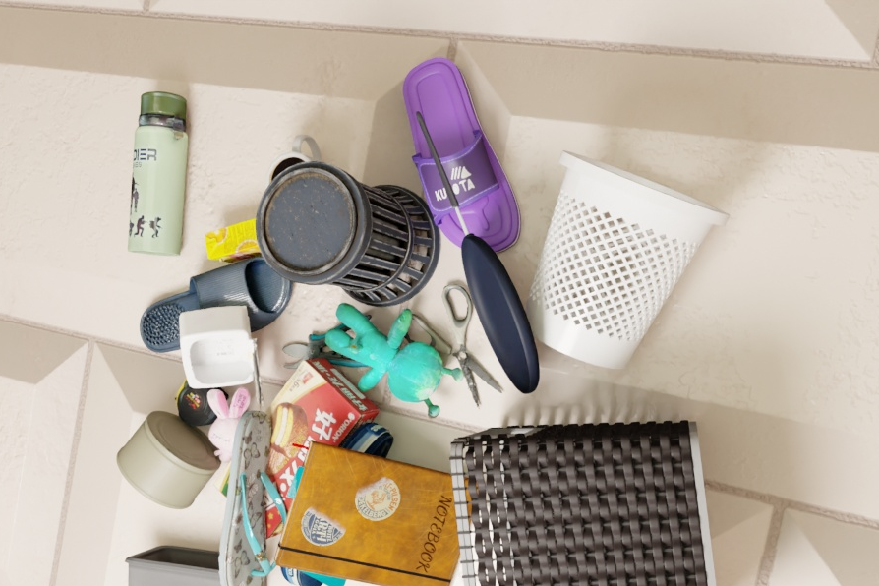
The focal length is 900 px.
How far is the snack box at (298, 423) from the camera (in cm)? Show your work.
Opposite edges: (376, 406), (266, 536)
Actual span across the line of sight ≈ 23.2 cm
Span in the image = sqrt((376 - 266)^2 + (536 - 406)^2) = 170 px
Depth = focal length * actual span / span in the image = 900 * 23.2 / 170 = 122.8 cm
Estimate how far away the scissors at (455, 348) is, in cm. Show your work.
Opposite edges: (416, 312), (481, 405)
Actual span across the line of sight ≈ 14.8 cm
Span in the image = sqrt((481 - 416)^2 + (405 - 312)^2) = 113 px
Depth = focal length * actual span / span in the image = 900 * 14.8 / 113 = 117.9 cm
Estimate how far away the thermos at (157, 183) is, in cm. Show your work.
Opposite edges: (165, 92), (153, 254)
Actual span across the line of sight ≈ 23.5 cm
Span in the image = sqrt((165 - 153)^2 + (254 - 92)^2) = 162 px
Depth = focal length * actual span / span in the image = 900 * 23.5 / 162 = 130.6 cm
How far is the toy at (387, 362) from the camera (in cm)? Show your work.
Opposite edges: (329, 330), (460, 378)
Actual span across the line of sight ≈ 18.0 cm
Span in the image = sqrt((460 - 329)^2 + (378 - 330)^2) = 140 px
Depth = focal length * actual span / span in the image = 900 * 18.0 / 140 = 115.7 cm
